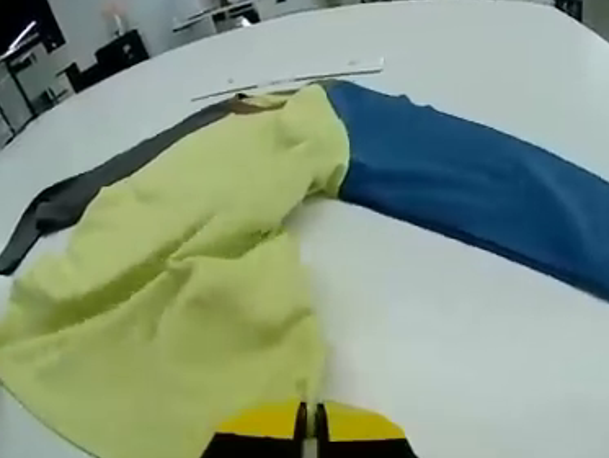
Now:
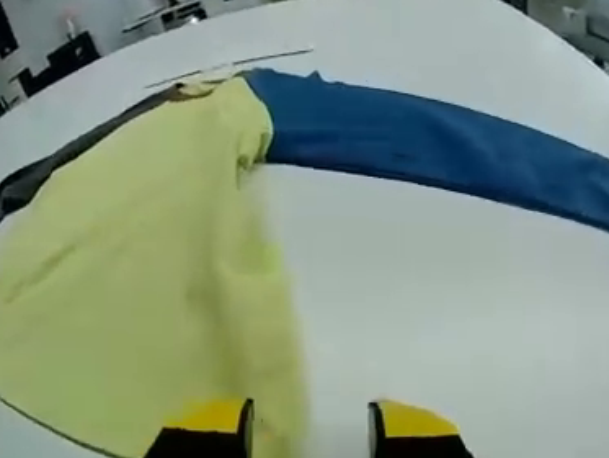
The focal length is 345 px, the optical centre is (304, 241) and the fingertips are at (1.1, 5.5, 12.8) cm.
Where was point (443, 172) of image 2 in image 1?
[531, 245]
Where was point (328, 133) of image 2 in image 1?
[415, 169]
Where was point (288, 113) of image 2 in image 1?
[368, 136]
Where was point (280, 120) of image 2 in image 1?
[358, 143]
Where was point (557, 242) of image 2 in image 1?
out of view
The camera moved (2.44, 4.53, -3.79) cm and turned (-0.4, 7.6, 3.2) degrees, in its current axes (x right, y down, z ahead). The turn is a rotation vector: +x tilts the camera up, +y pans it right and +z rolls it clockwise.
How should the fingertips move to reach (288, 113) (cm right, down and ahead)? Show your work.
In image 1: (368, 136)
Lens distortion: too large to triangulate
Depth ≈ 29.3 cm
Right of the camera ≈ -1.5 cm
Down from the camera ≈ -11.5 cm
Offset = (right, down, depth) − fingertips = (-1.5, -11.5, 29.3) − (1.1, 5.5, 12.8) = (-2.6, -17.0, 16.5) cm
If I closed now, would that point be between the fingertips? no
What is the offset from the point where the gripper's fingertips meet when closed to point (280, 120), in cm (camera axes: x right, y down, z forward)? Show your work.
In image 1: (358, 143)
Lens distortion: too large to triangulate
Depth ≈ 28.6 cm
Right of the camera ≈ -2.1 cm
Down from the camera ≈ -10.6 cm
Offset = (right, down, depth) − fingertips = (-2.1, -10.6, 28.6) − (1.1, 5.5, 12.8) = (-3.2, -16.1, 15.8) cm
If I closed now, would that point be between the fingertips? no
